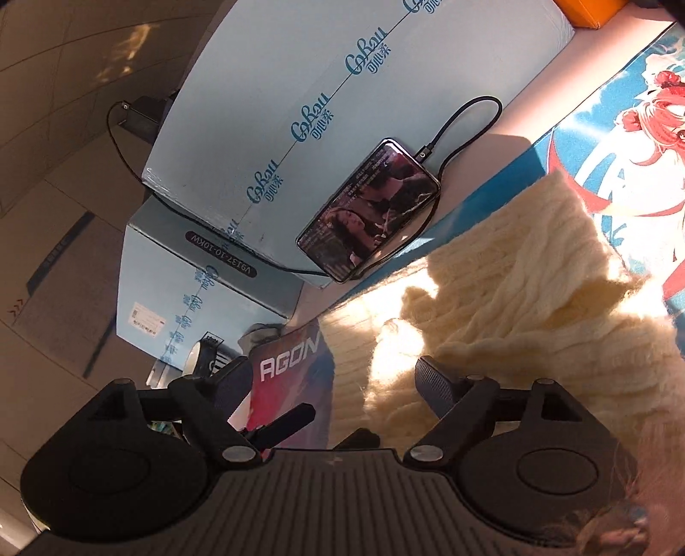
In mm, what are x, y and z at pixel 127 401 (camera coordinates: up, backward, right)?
(-31, -68, -54)

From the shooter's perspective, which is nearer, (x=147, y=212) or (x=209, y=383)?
(x=209, y=383)

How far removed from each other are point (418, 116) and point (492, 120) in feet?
0.25

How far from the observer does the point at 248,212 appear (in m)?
0.34

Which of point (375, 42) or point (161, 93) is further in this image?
point (161, 93)

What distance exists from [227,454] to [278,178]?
296 mm

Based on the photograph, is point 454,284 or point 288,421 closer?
point 454,284

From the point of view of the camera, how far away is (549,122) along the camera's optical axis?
0.19 m

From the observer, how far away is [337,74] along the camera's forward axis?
0.803 ft

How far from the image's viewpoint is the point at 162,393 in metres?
0.08

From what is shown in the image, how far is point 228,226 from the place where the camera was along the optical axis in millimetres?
350

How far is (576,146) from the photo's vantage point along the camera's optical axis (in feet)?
0.51

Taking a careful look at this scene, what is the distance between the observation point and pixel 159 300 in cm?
48.5

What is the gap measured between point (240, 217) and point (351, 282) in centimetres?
14.4

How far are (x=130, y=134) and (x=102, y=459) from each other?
143.88 inches

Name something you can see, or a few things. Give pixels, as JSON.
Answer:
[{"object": "sweater", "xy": [513, 278]}, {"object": "anime mat", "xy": [620, 107]}]

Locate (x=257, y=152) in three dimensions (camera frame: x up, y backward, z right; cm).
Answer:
(13.3, -29.5, -7.4)

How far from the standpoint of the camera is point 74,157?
2043mm
